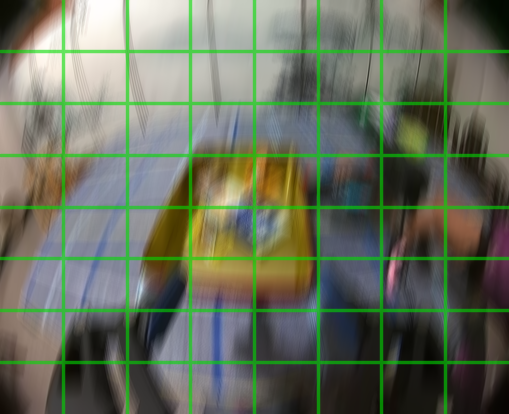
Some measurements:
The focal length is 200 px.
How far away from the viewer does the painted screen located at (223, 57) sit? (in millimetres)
801

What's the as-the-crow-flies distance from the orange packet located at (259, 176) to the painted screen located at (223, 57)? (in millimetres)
969

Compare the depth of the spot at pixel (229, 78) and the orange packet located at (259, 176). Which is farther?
spot at pixel (229, 78)

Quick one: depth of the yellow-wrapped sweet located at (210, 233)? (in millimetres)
238

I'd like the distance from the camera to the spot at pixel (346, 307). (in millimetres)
76

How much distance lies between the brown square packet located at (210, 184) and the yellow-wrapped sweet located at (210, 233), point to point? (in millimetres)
95

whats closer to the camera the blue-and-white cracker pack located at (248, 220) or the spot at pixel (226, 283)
spot at pixel (226, 283)

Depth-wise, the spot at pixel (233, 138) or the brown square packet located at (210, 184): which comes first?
brown square packet located at (210, 184)

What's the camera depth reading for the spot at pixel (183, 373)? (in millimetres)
143

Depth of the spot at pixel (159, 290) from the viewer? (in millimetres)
86

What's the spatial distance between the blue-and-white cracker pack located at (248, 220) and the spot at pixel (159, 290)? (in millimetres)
178

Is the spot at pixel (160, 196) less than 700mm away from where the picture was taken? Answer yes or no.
yes

